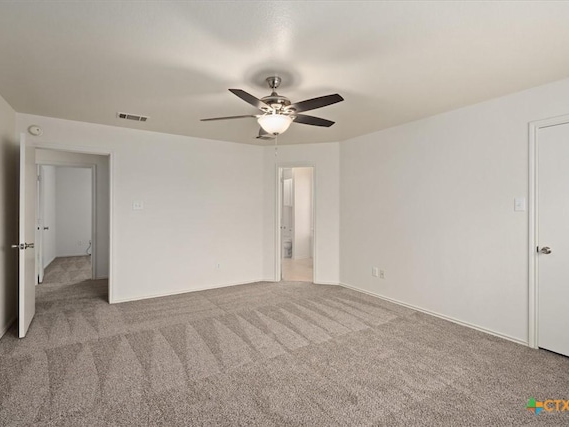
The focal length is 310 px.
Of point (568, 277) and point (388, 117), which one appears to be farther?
point (388, 117)

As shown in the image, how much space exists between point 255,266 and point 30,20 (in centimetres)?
425

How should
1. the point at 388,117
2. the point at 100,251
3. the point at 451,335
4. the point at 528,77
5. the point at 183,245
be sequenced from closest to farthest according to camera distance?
the point at 528,77, the point at 451,335, the point at 388,117, the point at 183,245, the point at 100,251

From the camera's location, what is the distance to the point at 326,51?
2174 mm

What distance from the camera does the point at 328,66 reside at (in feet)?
7.86

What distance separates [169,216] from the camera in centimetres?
467

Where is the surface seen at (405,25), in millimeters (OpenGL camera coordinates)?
(736, 1142, -1867)

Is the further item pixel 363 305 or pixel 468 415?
pixel 363 305

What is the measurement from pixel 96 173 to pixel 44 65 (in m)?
3.65

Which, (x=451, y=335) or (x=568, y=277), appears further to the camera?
(x=451, y=335)

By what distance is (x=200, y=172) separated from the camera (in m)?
4.90

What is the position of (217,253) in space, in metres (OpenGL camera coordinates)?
(-1.09, -0.65, -5.09)

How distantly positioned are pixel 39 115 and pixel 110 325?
8.65 ft

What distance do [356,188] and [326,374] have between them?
300 centimetres

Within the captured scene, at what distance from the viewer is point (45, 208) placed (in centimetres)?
650

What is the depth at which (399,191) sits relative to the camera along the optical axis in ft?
13.5

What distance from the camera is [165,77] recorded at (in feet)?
8.67

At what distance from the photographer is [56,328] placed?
10.9 ft

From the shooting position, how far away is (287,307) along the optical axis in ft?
13.1

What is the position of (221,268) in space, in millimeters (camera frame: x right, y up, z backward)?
(-1032, -904, -5125)

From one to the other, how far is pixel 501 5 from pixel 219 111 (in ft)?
8.77

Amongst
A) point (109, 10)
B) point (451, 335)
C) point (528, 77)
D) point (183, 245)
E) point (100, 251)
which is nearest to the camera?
point (109, 10)

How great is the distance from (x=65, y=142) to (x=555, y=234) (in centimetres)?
539
